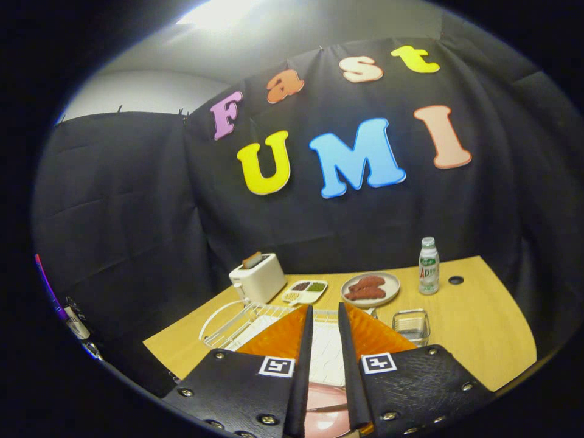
depth margin the surface at [389, 128] over the surface at [381, 344]	57 centimetres
far object the surface at [294, 357] vs the surface at [465, 323]	the surface at [465, 323]
the surface at [231, 264] depth	114 centimetres
the surface at [224, 210] z distance from camera	108 centimetres
distance the surface at [465, 323] to the surface at [224, 210]	117 centimetres
